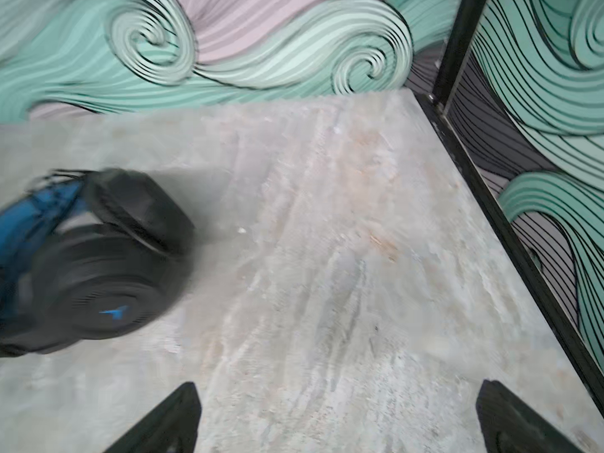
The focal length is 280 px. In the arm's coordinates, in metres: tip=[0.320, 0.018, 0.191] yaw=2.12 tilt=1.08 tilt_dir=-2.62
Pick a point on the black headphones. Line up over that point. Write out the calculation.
Black headphones: at (56, 282)
Where the gripper would land: (324, 429)
Error right in the picture ≈ -0.204 m
Error up in the picture ≈ 0.084 m
Picture right, in the arm's axes = (cos(yaw), sin(yaw)) = (cos(2.12), sin(2.12)) = (-0.522, 0.853)
Picture up, in the arm's axes = (-sin(yaw), cos(yaw)) = (-0.853, -0.522)
Move = error right × picture right + error up × picture up = -0.204 × (-0.522, 0.853) + 0.084 × (-0.853, -0.522) = (0.035, -0.218) m
New position = tip + move = (0.320, 0.018) + (0.035, -0.218) = (0.355, -0.200) m
Distance to move = √(0.035² + (-0.218)²) = 0.221 m
Lined up already (within 0.02 m)? 0.221 ≥ 0.02, so no
